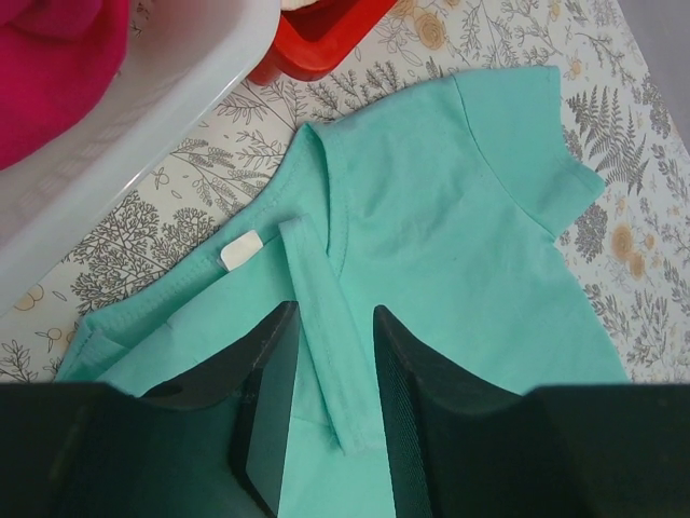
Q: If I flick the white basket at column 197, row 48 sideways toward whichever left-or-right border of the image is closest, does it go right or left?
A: Left
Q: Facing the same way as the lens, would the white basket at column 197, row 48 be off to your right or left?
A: Left
